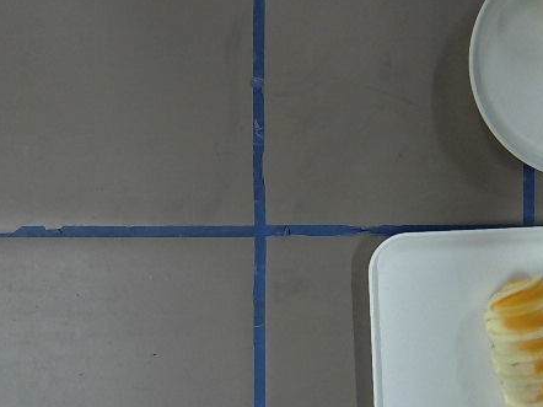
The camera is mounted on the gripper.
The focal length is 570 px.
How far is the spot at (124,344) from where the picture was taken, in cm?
49.7 cm.
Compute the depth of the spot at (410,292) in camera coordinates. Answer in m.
0.504 m.
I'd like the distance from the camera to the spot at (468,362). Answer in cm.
50.5 cm.
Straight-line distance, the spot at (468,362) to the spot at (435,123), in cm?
21.4 cm.
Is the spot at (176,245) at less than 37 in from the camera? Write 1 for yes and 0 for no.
1
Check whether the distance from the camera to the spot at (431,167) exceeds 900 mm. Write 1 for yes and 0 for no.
0
